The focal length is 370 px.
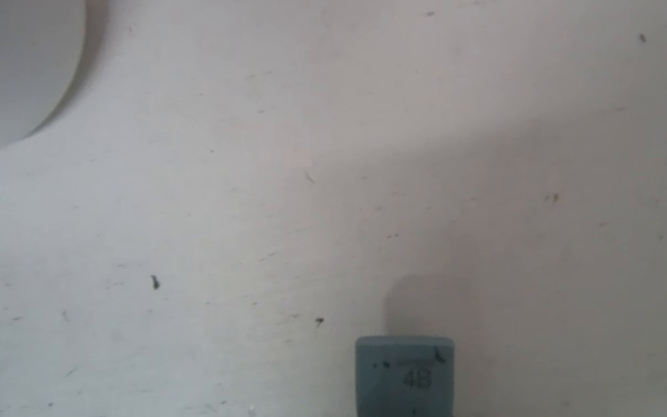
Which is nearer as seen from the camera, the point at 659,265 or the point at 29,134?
the point at 659,265

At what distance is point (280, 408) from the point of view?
0.112 metres

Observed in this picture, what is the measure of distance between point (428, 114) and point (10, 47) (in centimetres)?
10.6

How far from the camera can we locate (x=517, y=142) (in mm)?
102

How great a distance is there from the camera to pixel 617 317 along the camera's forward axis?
91mm

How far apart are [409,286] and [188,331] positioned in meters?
0.067

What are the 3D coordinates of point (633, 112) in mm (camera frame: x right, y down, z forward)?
(86, -26, 95)

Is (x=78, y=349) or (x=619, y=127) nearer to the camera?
(x=619, y=127)

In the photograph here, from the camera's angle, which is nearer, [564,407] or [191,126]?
[564,407]

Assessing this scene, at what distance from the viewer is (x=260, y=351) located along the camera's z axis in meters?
0.114

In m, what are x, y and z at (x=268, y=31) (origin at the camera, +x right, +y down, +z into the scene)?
(-0.018, -0.050, 0.121)

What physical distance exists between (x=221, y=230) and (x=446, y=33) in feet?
0.283

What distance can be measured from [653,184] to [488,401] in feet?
0.246

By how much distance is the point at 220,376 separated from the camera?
0.116 m

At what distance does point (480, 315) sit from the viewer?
101 mm

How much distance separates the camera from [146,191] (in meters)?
0.125

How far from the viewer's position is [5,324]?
13.3cm

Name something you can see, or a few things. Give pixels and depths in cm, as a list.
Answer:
- blue eraser [405, 385]: 8.5 cm
